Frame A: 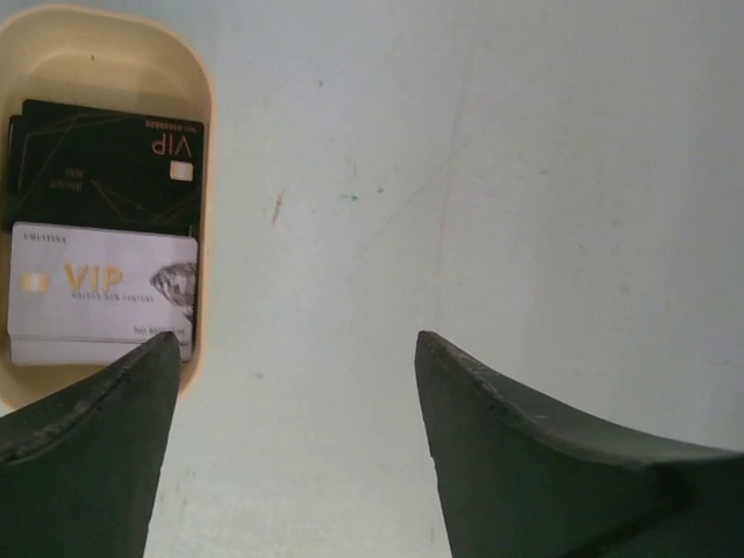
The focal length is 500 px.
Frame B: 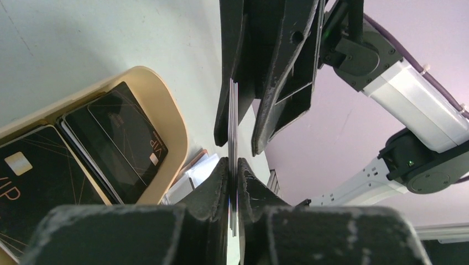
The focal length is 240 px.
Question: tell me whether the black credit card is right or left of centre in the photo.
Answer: left

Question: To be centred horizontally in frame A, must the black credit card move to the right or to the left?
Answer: right

